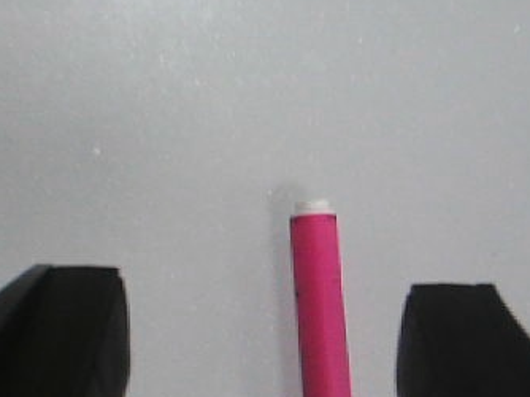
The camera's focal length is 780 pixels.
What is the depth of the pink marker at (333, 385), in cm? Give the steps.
Actual size: about 1.5 cm
Edges: (304, 387), (350, 384)
Size in the image = sqrt((350 - 304)^2 + (387 - 384)^2) = 46 px
Distance from the camera = focal length * actual size / size in the image = 780 * 1.5 / 46 = 25.4 cm
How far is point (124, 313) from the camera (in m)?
0.115
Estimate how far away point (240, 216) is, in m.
0.264
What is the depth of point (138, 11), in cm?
27.5
